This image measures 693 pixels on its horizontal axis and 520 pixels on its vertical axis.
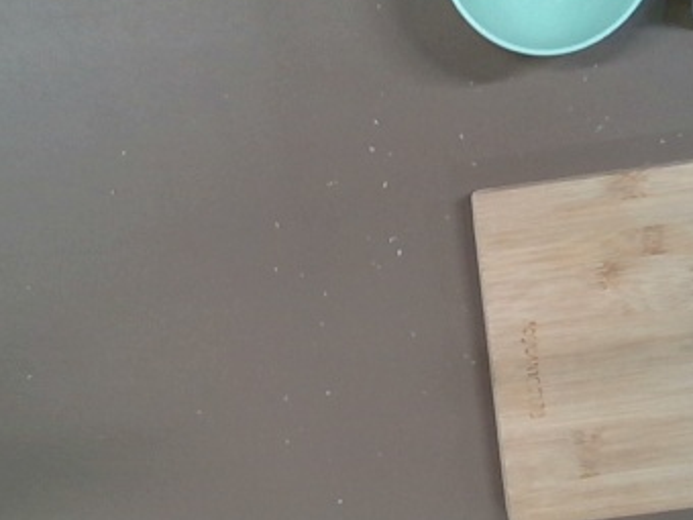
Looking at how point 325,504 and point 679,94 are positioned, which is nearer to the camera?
point 679,94

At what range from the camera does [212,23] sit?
1.604 feet

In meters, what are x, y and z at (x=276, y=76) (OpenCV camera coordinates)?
(-0.043, -0.112, 0.493)

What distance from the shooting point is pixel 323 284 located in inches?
20.44

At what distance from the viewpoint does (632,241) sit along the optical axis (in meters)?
0.49

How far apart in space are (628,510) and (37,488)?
1.369 ft

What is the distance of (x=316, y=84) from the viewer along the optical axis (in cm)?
49.3

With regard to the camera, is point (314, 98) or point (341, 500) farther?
point (341, 500)

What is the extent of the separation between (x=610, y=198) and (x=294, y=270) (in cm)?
20.5

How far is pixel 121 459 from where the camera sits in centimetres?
55.5

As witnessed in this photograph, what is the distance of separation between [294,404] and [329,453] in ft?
0.14

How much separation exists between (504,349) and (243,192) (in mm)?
196

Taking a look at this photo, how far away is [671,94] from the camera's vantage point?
1.580ft

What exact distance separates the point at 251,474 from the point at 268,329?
0.11m

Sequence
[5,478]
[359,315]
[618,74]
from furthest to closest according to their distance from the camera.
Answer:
[5,478], [359,315], [618,74]

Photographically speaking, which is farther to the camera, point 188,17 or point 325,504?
point 325,504

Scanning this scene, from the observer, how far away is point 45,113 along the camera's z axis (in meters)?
0.51

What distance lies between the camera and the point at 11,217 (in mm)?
522

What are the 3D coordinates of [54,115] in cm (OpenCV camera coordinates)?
(-18.3, -9.0, 50.6)

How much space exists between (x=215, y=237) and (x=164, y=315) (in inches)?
2.52

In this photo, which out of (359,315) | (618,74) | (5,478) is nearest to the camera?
(618,74)

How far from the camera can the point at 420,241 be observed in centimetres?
50.9

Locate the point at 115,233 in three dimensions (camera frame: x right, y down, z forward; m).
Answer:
(-0.150, -0.017, 0.520)
